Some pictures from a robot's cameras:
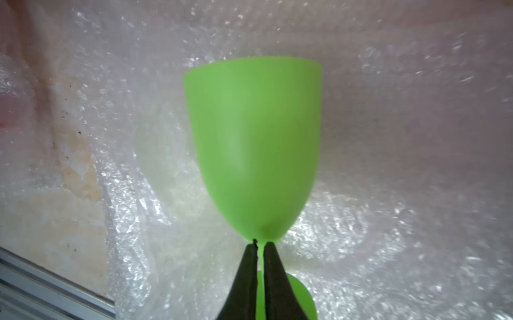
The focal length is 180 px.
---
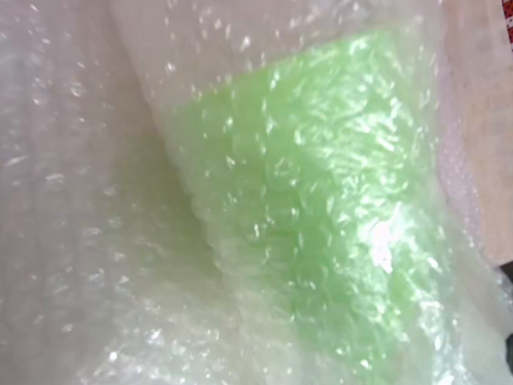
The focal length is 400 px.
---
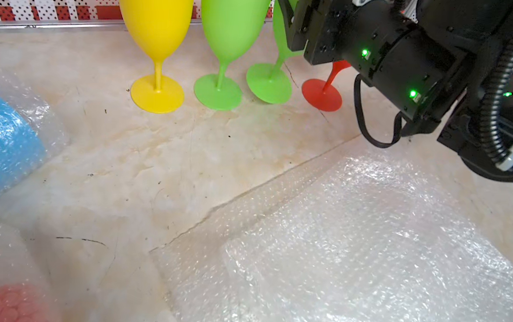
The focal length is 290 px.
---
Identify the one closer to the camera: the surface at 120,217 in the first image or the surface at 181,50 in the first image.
The surface at 181,50 in the first image.
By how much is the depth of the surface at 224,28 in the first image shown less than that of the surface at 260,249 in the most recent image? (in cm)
18 centimeters.
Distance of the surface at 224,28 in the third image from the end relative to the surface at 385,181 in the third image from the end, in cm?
19 centimeters.
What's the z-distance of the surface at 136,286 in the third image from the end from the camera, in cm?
22 centimeters.
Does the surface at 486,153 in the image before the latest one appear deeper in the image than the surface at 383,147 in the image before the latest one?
Yep.
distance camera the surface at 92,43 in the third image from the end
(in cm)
18 centimeters.
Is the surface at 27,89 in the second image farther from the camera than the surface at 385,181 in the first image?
Nope.
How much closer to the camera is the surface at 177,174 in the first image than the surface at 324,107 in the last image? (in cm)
34 centimeters.
